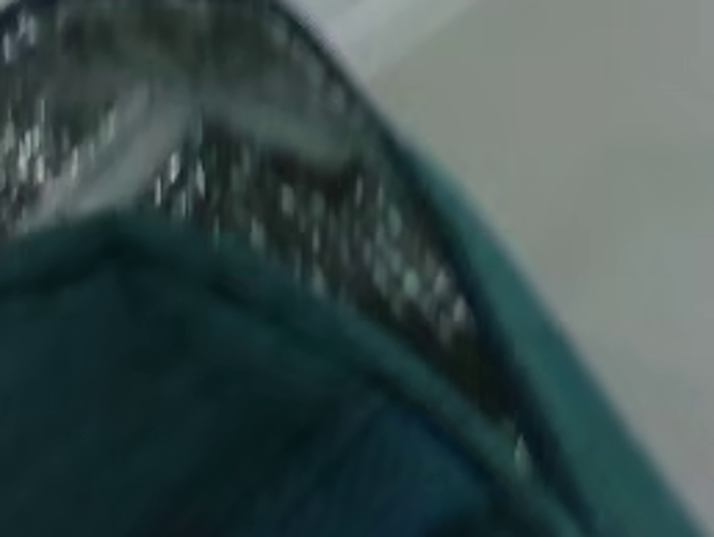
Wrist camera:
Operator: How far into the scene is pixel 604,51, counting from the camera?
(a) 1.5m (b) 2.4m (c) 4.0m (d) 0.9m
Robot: (a) 1.5m
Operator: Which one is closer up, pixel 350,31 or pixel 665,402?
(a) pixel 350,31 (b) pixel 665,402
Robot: (a) pixel 350,31
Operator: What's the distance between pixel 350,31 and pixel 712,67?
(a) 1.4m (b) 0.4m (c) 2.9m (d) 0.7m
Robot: (b) 0.4m
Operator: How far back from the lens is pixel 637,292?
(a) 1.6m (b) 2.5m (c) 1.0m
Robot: (a) 1.6m
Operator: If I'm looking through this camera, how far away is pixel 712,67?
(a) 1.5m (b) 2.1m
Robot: (a) 1.5m
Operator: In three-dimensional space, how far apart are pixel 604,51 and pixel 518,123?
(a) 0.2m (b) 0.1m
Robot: (b) 0.1m
